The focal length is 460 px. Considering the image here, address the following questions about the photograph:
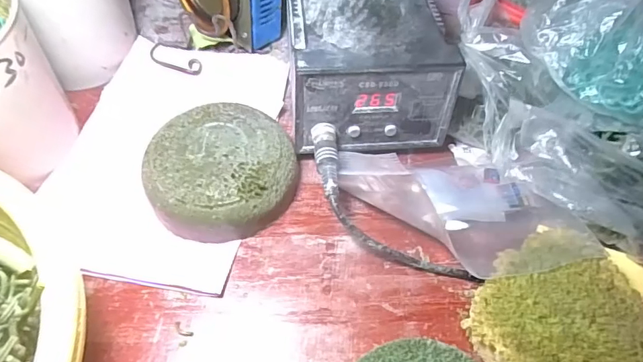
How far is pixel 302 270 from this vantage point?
31.5 cm

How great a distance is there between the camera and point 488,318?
0.864ft

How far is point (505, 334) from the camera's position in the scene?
25.3cm

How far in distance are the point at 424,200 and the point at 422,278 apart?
0.055m

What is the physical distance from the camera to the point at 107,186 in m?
0.361

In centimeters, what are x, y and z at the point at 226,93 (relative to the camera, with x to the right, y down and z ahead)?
(-8.5, -7.9, 41.5)

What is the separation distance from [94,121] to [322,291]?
0.225 metres

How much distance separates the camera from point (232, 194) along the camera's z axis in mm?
307

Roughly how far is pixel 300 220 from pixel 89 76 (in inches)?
8.46

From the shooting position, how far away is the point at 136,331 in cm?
29.1

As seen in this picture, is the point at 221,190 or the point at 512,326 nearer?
the point at 512,326

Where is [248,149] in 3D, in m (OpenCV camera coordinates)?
(-0.051, -0.023, 0.325)

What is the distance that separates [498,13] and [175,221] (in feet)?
0.980

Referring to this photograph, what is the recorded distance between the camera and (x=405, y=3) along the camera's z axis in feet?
1.122

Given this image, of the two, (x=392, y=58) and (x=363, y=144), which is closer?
(x=392, y=58)

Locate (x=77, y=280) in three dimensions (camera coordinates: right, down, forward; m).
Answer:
(-0.118, 0.048, 0.230)

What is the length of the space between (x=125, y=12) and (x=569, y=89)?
361mm

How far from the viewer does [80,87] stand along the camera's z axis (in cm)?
38.5

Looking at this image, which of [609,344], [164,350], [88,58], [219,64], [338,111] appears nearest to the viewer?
[609,344]

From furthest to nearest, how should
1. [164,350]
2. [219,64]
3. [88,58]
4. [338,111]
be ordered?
[219,64] > [88,58] > [338,111] > [164,350]

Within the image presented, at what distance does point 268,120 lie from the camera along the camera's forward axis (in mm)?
344

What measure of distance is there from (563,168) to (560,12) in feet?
0.372

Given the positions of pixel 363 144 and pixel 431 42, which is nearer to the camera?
pixel 431 42
